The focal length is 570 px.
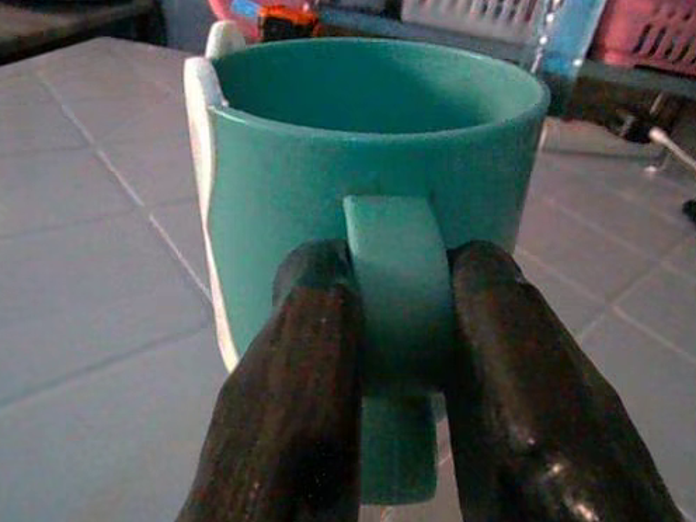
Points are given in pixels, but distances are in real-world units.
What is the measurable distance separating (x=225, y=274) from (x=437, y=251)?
0.059 metres

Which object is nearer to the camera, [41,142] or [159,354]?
[159,354]

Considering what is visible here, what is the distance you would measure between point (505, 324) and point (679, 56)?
773 mm

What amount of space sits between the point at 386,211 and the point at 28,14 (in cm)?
81.6

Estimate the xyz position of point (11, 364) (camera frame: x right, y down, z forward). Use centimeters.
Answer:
(-12.5, 3.8, 20.9)

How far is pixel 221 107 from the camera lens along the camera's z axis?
104 millimetres

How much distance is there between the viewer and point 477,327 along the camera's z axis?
71 mm

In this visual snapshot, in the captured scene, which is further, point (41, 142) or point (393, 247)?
point (41, 142)

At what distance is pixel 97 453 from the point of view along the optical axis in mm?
184

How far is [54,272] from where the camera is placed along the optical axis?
0.261 m

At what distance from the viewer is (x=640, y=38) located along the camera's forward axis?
677 mm

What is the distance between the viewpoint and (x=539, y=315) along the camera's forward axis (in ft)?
0.233

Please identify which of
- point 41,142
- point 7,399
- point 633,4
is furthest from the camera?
point 633,4

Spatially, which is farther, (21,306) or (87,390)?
(21,306)

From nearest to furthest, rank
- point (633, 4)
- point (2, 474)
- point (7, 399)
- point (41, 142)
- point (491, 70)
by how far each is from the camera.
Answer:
1. point (491, 70)
2. point (2, 474)
3. point (7, 399)
4. point (41, 142)
5. point (633, 4)

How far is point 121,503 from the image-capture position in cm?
17.2

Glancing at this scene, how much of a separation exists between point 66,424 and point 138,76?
1.555ft

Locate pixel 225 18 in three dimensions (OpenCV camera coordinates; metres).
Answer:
(-0.143, -0.282, 0.644)

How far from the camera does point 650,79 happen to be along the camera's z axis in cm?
69.1

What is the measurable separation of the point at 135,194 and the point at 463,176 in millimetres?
289

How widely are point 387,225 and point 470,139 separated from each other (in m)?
0.022

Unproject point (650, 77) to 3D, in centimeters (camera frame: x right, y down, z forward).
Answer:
(37.1, -22.5, 69.1)

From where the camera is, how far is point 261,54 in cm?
15.5
